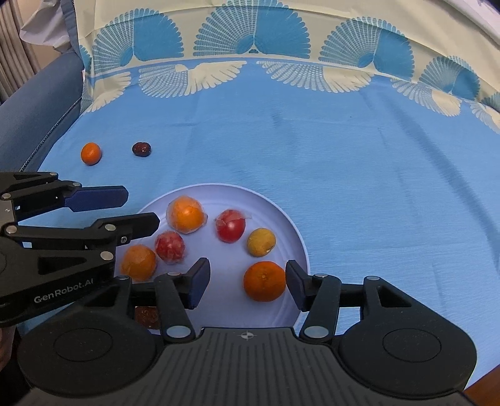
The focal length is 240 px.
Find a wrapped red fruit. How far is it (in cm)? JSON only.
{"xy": [170, 247], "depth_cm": 21.5}
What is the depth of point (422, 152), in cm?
29.4
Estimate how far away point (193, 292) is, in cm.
9.5
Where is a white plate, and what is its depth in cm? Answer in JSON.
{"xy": [291, 225], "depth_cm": 21.7}
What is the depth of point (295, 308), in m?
0.180
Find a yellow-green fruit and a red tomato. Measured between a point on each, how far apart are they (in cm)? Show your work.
Yellow-green fruit: pixel (262, 242), depth: about 21.3 cm
Red tomato: pixel (230, 230), depth: about 22.4 cm
Offset across the image: about 3.1 cm
Depth offset = 22.4 - 21.3 = 1.1 cm
Total distance = sqrt(offset across the image^2 + depth offset^2) = sqrt(3.1^2 + 1.1^2) = 3.3 cm
